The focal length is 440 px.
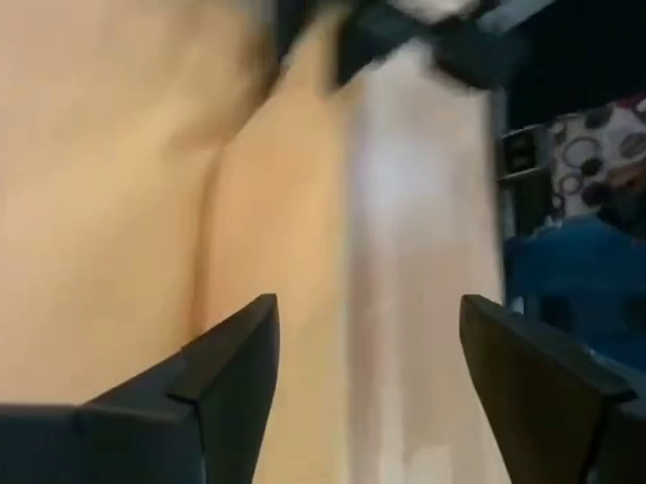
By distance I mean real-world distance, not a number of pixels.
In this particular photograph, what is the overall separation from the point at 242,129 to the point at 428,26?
0.362 feet

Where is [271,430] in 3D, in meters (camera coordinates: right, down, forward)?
(-0.026, 0.095, 0.218)

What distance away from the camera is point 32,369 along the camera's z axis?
163mm

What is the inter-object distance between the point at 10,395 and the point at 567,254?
1.334 feet

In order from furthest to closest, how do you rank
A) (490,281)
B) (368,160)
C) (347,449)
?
(490,281)
(368,160)
(347,449)

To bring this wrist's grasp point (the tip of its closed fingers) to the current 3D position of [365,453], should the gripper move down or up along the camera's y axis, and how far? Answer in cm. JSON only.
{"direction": "down", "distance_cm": 10.4}

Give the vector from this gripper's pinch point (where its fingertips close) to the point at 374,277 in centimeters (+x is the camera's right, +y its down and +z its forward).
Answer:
(2.1, 0.3, 17.7)

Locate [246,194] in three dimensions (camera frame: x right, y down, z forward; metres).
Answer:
(-0.040, -0.025, 0.230)

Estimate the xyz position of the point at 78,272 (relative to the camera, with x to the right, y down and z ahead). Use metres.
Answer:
(-0.100, 0.012, 0.179)

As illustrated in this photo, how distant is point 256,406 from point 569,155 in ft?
1.31

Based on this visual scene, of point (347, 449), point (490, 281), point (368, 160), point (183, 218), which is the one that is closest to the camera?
point (183, 218)

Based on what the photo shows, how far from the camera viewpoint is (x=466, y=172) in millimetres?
384

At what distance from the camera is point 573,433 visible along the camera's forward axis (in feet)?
0.21

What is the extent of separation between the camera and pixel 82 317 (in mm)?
177

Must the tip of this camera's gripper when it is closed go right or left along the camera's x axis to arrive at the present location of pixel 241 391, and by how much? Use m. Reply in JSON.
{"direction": "left", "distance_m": 0.027}

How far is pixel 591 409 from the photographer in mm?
61

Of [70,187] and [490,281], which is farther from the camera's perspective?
[490,281]

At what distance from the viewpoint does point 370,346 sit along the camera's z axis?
0.27m

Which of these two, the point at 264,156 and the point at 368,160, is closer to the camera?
the point at 264,156

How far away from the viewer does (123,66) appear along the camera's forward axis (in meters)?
0.21

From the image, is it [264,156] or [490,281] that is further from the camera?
[490,281]

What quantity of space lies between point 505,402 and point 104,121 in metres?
0.20

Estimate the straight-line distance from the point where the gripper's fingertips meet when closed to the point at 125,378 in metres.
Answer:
0.13

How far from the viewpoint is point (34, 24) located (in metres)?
0.19

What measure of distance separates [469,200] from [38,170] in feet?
1.03

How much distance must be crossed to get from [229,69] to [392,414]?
0.23 meters

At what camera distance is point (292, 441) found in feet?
0.74
